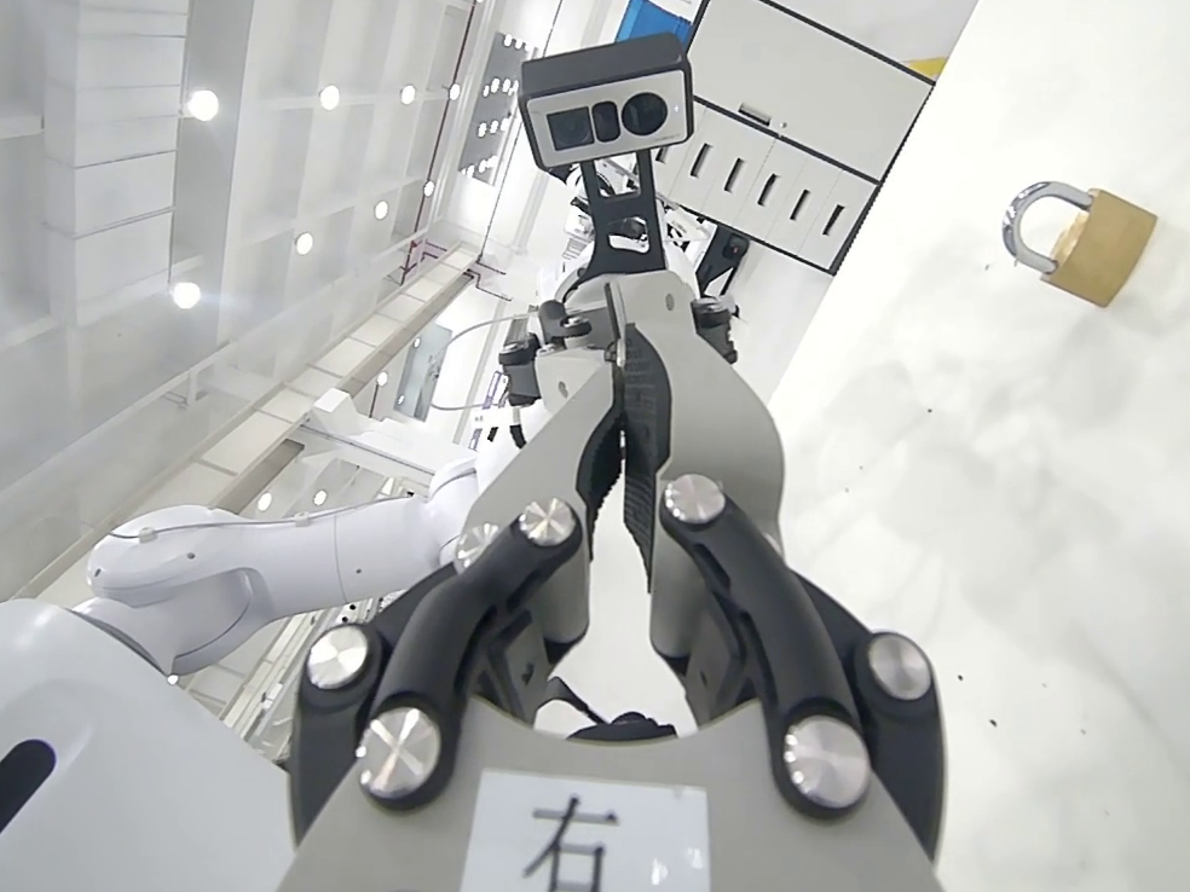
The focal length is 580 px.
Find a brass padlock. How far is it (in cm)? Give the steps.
Location: (1095, 256)
Opposite edges: (1049, 283), (1095, 188)
Apparent span = √((1095 − 1049)² + (283 − 188)²) = 106 px
True span ≈ 4.2 cm
Depth = focal length × true span ÷ apparent span = 580 × 4.2 ÷ 106 = 23.0 cm
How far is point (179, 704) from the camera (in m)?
0.364
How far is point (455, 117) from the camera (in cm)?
594.2
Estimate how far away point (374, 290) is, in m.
5.998
